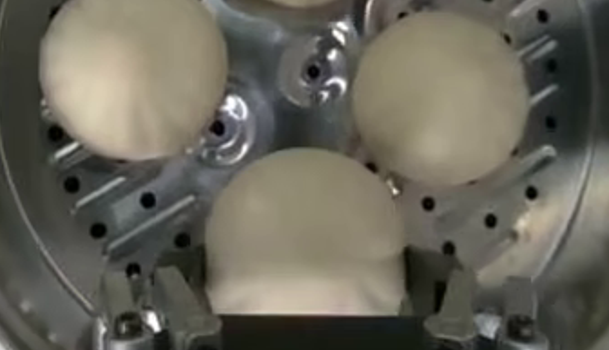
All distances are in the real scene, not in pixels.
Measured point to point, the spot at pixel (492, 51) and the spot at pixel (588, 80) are 6.9 centimeters apart.
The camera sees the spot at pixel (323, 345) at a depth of 15.7 centimeters.
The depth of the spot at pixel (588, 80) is 28.0 centimeters.
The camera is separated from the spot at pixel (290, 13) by 26.8 centimeters.
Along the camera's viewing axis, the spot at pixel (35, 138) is 25.2 centimeters out.
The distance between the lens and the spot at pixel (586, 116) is 28.2 centimeters.
